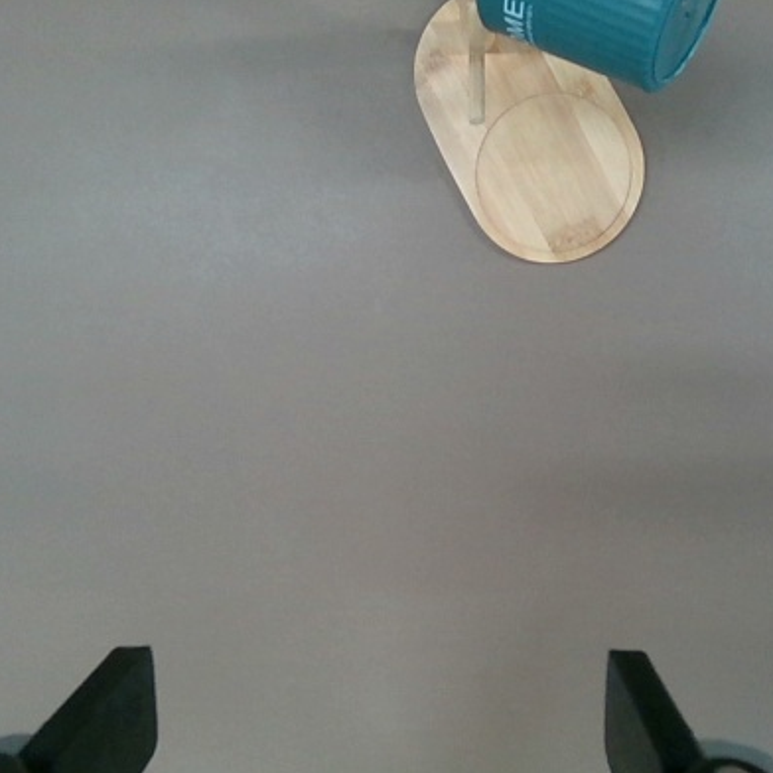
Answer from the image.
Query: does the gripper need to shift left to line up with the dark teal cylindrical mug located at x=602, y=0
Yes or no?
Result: no
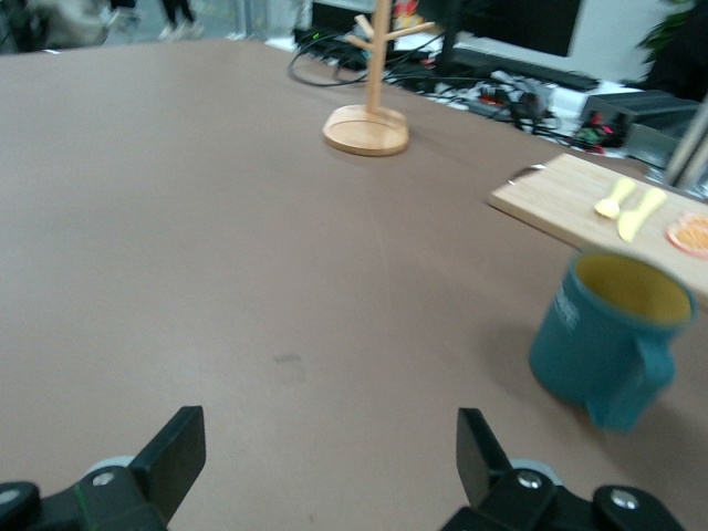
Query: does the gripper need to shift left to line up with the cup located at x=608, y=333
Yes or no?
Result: no
